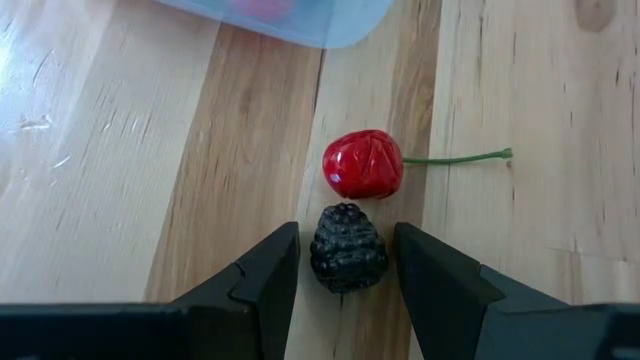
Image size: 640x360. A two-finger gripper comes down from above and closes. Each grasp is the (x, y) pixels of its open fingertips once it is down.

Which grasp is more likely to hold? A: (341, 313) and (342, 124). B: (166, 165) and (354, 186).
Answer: A

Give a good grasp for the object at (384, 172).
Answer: [[307, 305], [373, 125]]

